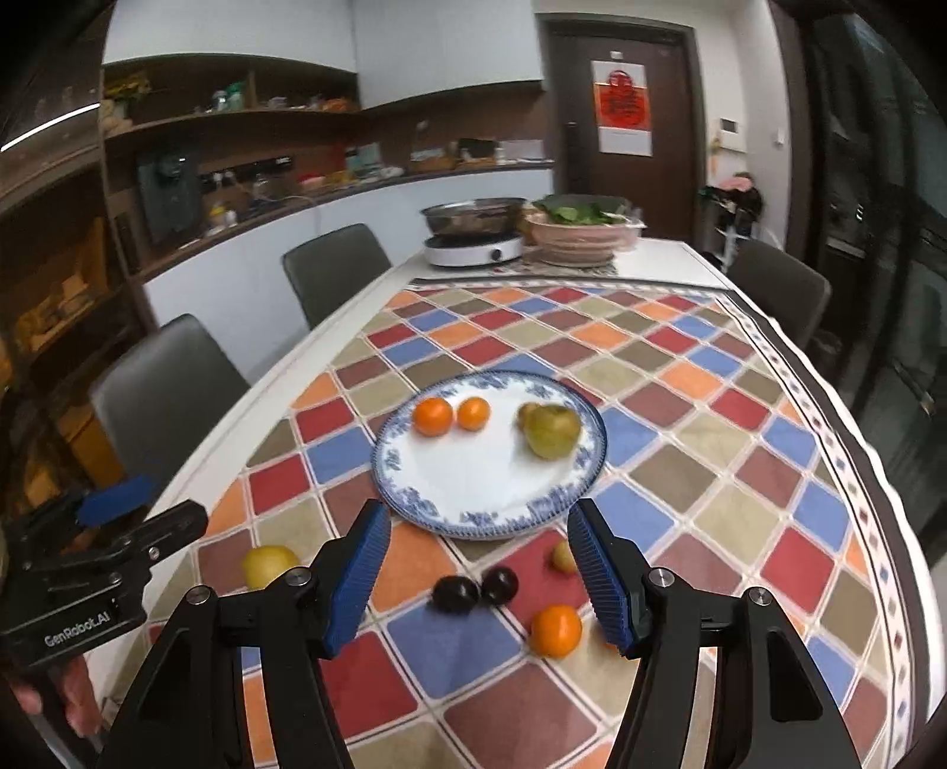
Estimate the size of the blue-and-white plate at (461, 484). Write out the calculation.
Real span ≈ 21.1 cm
Edge pixels: (373, 454), (605, 454)
Apparent span = 605 - 373 = 232 px
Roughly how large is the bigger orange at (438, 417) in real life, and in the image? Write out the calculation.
Real span ≈ 3.9 cm
Edge pixels: (412, 417), (453, 417)
Apparent span = 453 - 412 = 41 px
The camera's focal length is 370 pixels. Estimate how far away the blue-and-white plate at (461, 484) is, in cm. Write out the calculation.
Depth = focal length × real span / apparent span = 370 × 21.1 / 232 = 33.7 cm
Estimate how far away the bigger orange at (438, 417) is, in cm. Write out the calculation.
Depth = focal length × real span / apparent span = 370 × 3.9 / 41 = 35.2 cm
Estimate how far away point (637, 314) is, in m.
0.549
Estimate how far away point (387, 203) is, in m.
1.709
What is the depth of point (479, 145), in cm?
171.5
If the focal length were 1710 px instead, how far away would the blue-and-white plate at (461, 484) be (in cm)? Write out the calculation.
Depth = focal length × real span / apparent span = 1710 × 21.1 / 232 = 155.5 cm
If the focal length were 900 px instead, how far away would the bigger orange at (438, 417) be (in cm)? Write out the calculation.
Depth = focal length × real span / apparent span = 900 × 3.9 / 41 = 85.6 cm
